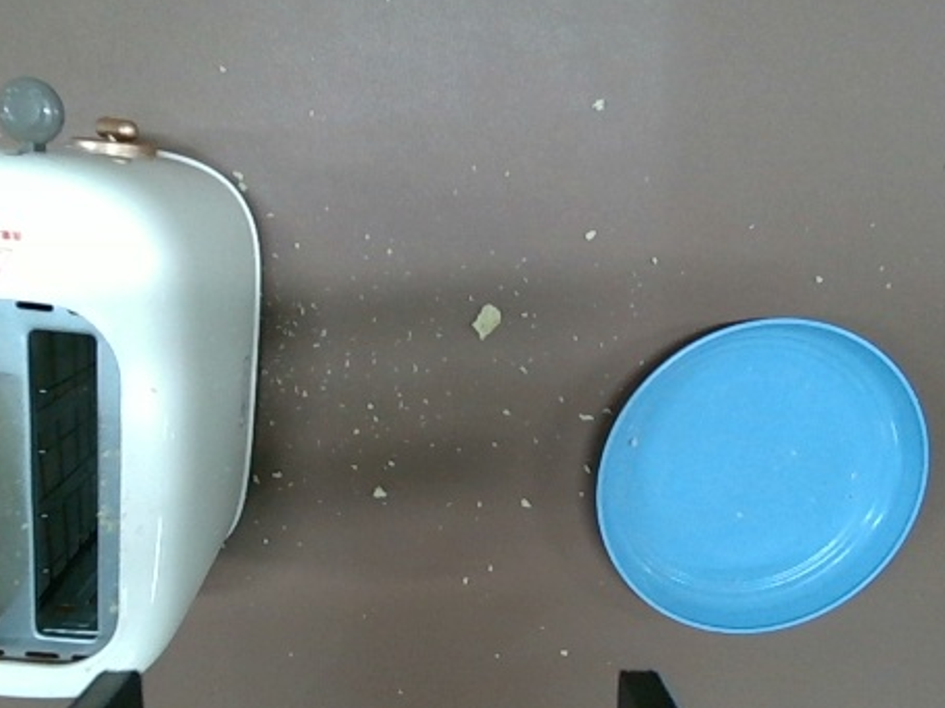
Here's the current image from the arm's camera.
[request] A puck slides from the toaster horizontally toward the right border of the image. Will it go over the image's central vertical line? Return JSON.
[reply] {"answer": "yes"}
[request] Which side of the image centre has room free of the toaster, right or left? Return JSON.
[reply] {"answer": "right"}
